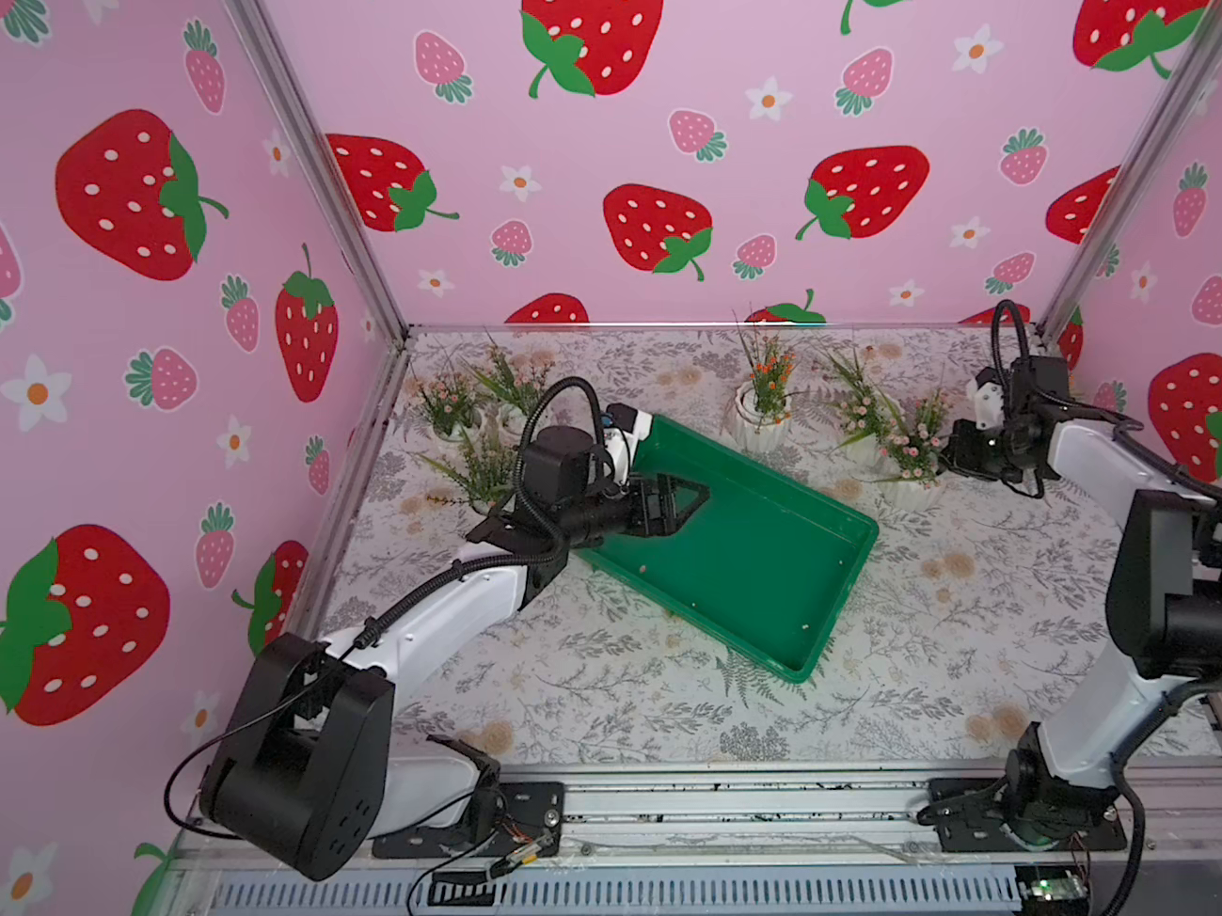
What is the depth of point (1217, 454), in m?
0.879
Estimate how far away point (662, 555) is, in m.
0.905
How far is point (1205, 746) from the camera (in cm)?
80.7
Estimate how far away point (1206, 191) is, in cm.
90.4
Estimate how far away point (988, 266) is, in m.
1.175
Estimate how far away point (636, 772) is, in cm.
79.9
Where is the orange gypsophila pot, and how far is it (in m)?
(762, 406), 1.043 m
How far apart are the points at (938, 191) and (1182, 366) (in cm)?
42.1
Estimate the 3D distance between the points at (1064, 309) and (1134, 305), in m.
0.187
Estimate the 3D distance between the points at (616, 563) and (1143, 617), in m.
0.578
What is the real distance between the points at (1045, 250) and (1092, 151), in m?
0.176
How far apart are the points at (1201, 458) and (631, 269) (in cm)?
87.5
